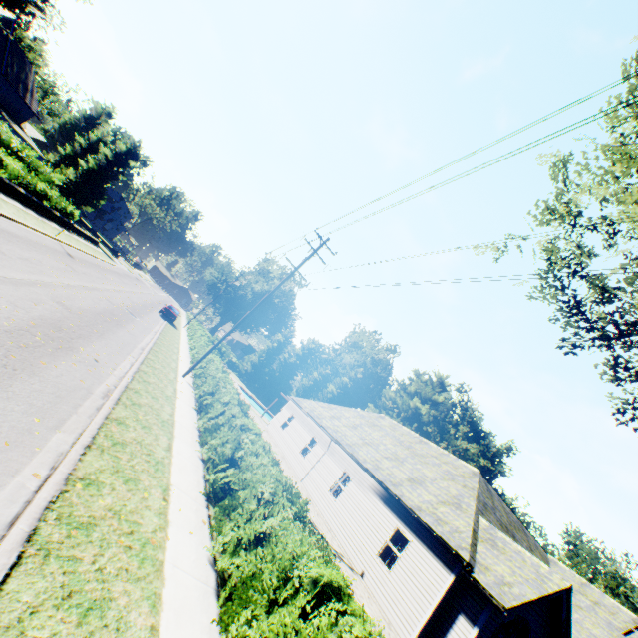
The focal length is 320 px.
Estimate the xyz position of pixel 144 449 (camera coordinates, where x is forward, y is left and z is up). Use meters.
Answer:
(7.36, 4.04, -3.00)

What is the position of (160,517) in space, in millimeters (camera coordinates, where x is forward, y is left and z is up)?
(5781, 2864, -3604)

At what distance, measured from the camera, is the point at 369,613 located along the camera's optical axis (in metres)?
10.7

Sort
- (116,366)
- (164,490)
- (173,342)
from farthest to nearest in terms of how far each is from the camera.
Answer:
(173,342)
(116,366)
(164,490)

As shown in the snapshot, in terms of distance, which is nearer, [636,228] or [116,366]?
[636,228]

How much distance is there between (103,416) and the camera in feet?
23.3

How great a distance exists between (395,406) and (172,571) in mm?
52783

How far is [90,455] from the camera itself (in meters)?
5.64

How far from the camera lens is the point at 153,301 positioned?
41750mm

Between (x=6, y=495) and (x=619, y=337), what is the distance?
13.5 m

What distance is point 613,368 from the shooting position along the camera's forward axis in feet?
26.5

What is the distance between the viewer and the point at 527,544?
19156mm

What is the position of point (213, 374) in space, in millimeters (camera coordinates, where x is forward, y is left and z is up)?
(16609, 5476, -2881)

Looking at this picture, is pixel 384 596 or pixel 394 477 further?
pixel 394 477

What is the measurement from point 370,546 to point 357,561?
837 mm

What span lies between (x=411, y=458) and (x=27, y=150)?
35.8 m

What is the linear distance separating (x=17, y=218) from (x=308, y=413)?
2166 cm

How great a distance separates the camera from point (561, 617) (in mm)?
11352

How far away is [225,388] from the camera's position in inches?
558

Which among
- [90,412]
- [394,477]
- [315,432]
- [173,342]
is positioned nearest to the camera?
[90,412]

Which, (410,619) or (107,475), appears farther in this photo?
(410,619)

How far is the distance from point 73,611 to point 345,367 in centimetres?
6192

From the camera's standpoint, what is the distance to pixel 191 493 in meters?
7.45
